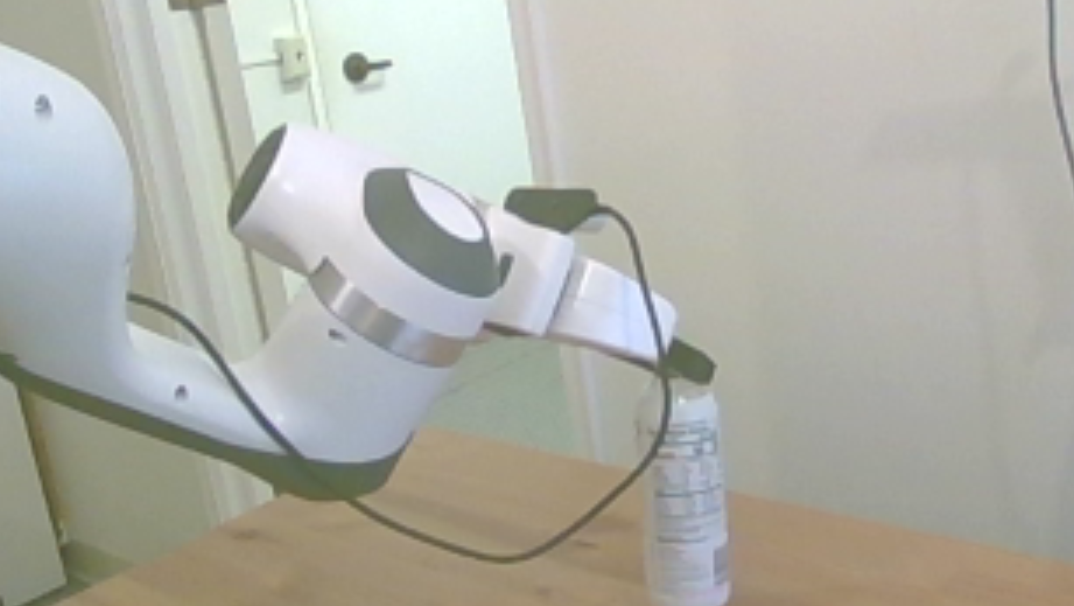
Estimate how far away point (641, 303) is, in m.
0.833
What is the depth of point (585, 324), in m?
0.817
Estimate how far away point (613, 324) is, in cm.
82.4
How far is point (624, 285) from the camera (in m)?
0.827
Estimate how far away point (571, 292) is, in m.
0.820
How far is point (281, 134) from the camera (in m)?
0.779
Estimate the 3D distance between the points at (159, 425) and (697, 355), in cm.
39.5
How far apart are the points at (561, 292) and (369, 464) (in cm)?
15.2
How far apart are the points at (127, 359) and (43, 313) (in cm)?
6.0
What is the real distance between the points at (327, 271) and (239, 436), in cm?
9.6
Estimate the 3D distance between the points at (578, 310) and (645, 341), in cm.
4.7
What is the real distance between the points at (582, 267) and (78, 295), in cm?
31.2
